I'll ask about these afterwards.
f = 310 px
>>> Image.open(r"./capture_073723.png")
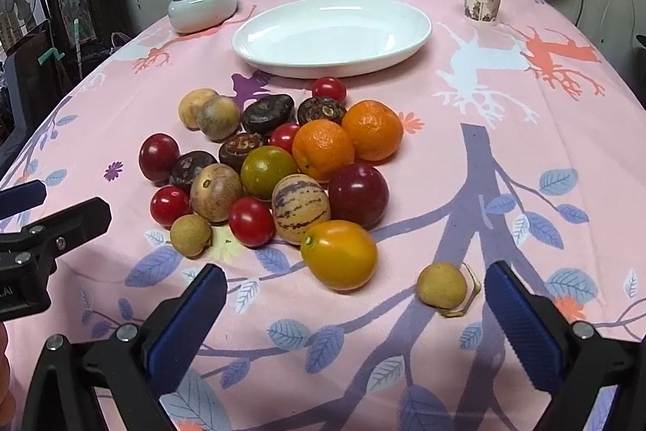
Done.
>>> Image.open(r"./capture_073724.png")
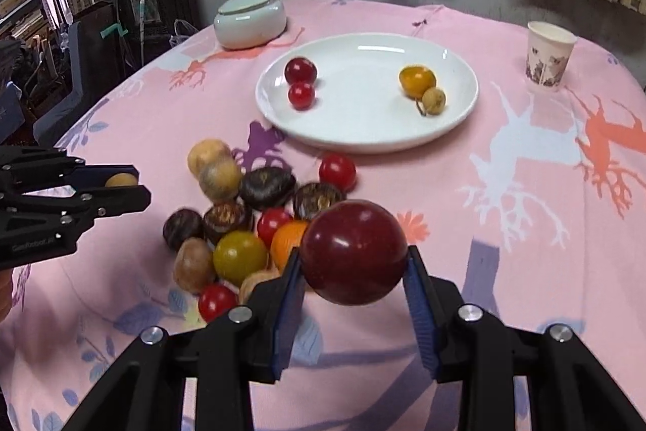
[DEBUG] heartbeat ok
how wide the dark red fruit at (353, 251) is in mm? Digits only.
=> 37
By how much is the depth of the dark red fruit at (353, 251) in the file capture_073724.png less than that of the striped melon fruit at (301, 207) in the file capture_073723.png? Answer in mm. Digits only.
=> 77
